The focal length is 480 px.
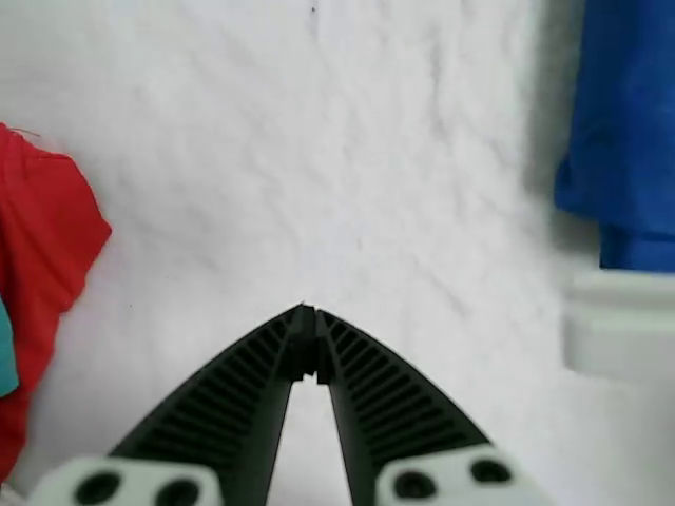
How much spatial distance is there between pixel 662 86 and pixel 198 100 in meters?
0.152

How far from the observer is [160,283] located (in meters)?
0.192

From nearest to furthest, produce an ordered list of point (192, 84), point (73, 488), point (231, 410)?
1. point (73, 488)
2. point (231, 410)
3. point (192, 84)

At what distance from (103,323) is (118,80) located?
0.314 feet

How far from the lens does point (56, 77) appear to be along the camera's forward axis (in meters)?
0.182

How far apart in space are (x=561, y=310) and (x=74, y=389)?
0.201 m

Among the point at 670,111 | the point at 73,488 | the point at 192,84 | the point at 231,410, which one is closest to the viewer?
the point at 73,488

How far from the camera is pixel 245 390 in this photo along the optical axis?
9.7cm

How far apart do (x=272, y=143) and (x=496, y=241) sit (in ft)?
0.305

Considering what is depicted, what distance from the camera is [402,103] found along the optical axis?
175 millimetres

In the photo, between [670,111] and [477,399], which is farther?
[477,399]

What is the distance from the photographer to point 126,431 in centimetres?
20.2

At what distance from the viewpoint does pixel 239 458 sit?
0.265ft

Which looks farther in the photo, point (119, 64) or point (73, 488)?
point (119, 64)

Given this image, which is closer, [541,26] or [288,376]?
[288,376]

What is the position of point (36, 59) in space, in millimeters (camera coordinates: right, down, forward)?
(-115, -74, 181)

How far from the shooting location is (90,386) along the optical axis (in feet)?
0.657

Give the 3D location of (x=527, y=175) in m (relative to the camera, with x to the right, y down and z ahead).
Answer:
(0.071, -0.029, 0.177)

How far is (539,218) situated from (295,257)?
0.094 meters

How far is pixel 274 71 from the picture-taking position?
176 millimetres

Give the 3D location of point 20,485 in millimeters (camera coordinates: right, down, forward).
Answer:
(-140, 102, 209)

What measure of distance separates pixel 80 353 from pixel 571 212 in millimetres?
198

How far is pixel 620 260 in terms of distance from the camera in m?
0.158
